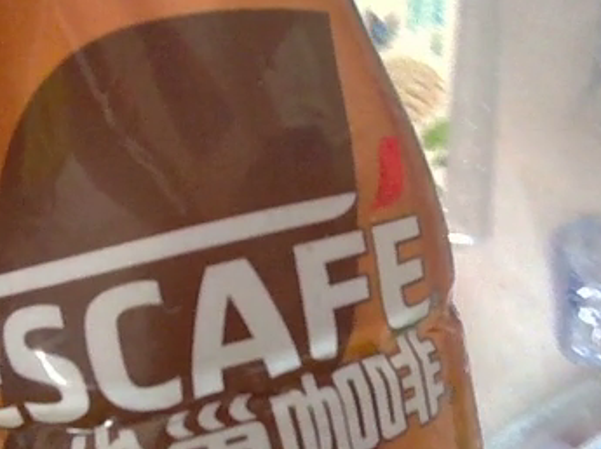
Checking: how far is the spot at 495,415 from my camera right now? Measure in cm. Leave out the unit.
25.9
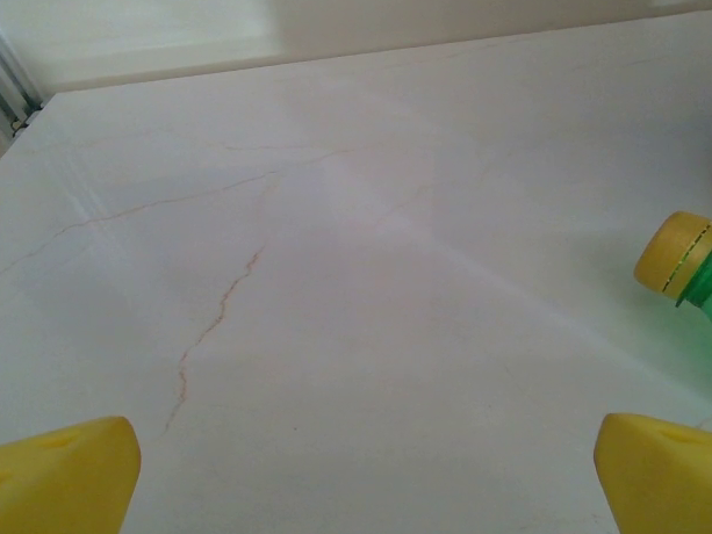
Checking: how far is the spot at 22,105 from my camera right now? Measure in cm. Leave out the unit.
41.9
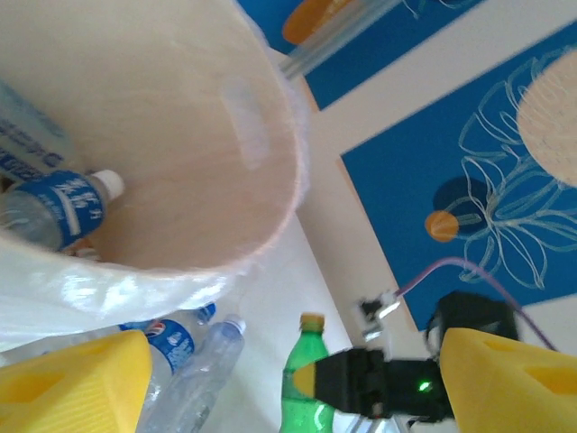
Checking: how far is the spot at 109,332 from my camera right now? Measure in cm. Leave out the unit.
37.0
